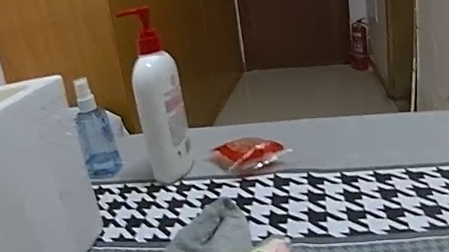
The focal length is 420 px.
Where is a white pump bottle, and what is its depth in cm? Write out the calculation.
Pixel: (161, 112)
Edge pixels: (141, 7), (173, 181)
Size in pixels = √((173 - 141)² + (181 - 7)²) = 177 px
True size ≈ 19.9 cm
Distance = focal length · true size / size in pixels = 420 · 19.9 / 177 = 47.2 cm
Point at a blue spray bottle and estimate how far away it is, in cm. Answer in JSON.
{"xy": [96, 135], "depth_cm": 50.3}
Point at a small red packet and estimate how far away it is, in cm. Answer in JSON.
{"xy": [251, 154], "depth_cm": 46.5}
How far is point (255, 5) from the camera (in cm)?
373.3
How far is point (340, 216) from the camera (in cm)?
37.6
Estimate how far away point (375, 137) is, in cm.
51.9
